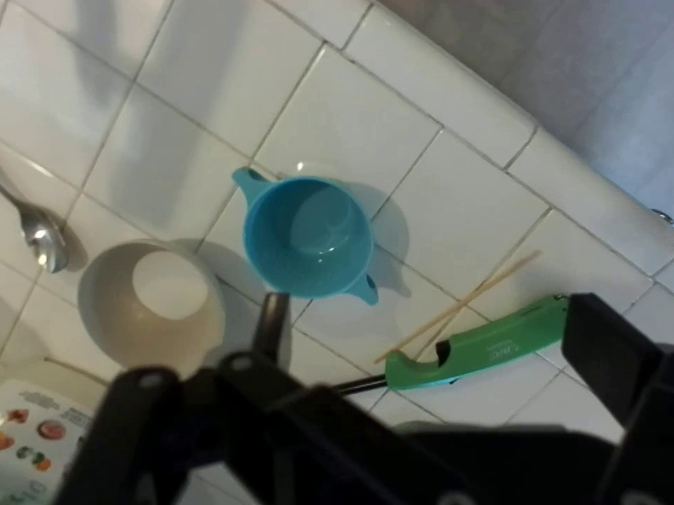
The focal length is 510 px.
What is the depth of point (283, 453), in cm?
9.5
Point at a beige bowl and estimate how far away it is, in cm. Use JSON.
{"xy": [152, 301], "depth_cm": 48.2}
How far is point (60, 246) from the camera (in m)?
0.451
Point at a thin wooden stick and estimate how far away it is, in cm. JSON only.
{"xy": [463, 303], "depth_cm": 45.6}
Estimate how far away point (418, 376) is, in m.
0.466
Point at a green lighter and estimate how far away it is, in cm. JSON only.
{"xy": [499, 344], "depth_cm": 44.3}
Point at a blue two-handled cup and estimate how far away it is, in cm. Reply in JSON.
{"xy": [310, 238], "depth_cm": 44.2}
